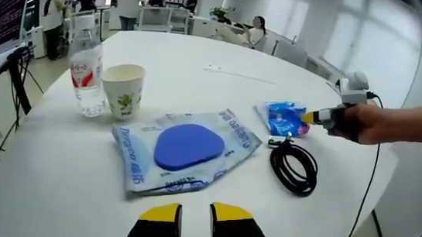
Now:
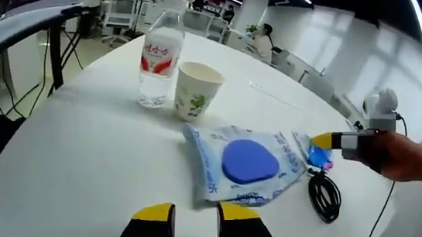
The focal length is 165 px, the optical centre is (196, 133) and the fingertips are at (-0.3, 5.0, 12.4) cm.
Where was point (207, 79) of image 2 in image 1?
[125, 78]
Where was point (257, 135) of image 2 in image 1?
[198, 117]
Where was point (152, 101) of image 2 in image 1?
[93, 110]
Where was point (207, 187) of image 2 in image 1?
[130, 179]
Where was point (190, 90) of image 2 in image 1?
[113, 93]
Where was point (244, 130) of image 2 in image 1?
[181, 115]
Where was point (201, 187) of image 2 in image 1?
[126, 180]
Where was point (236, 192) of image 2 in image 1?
[165, 180]
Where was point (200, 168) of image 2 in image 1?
[124, 162]
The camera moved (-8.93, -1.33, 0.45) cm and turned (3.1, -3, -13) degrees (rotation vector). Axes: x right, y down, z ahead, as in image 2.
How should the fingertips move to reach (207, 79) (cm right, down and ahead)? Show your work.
In image 1: (125, 78)
Lens distortion: too large to triangulate
Estimated depth ~ 25.6 cm
Right of the camera ~ 1.8 cm
Down from the camera ~ -8.7 cm
Offset = (right, down, depth) - fingertips = (1.8, -8.7, 25.6) - (-0.3, 5.0, 12.4) = (2.1, -13.7, 13.2) cm
Between the fingers? no
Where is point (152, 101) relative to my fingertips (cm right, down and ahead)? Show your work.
In image 1: (93, 110)
Lens distortion: too large to triangulate
Estimated depth ~ 25.9 cm
Right of the camera ~ -7.2 cm
Down from the camera ~ -5.2 cm
Offset = (right, down, depth) - fingertips = (-7.2, -5.2, 25.9) - (-0.3, 5.0, 12.4) = (-6.9, -10.2, 13.5) cm
Between the fingers? no
